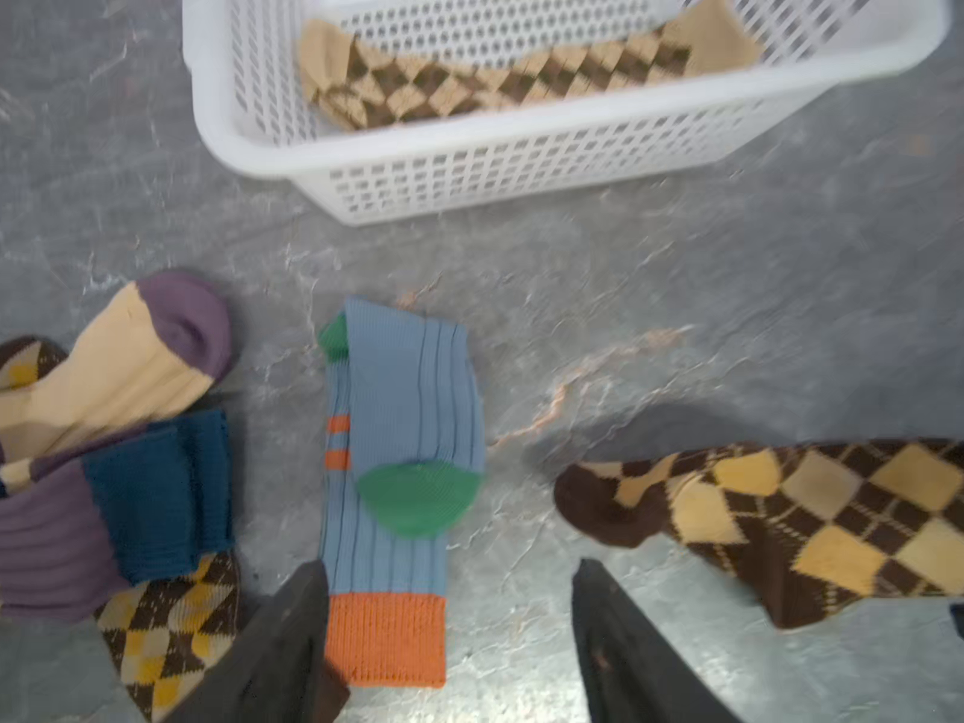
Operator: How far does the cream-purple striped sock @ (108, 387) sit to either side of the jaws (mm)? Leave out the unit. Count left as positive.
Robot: +191
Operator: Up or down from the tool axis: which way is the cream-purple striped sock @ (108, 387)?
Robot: down
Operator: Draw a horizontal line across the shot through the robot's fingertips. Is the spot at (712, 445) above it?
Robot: yes
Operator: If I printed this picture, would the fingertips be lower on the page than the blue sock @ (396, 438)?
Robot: yes
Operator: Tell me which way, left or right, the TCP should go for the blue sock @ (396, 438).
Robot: left
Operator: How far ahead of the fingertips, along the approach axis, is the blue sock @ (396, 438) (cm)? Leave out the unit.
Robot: 12.5
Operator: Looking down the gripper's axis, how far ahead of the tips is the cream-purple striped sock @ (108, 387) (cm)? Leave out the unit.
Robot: 13.8
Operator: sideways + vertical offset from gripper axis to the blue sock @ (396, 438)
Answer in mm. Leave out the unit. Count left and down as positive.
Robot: [+25, +56]
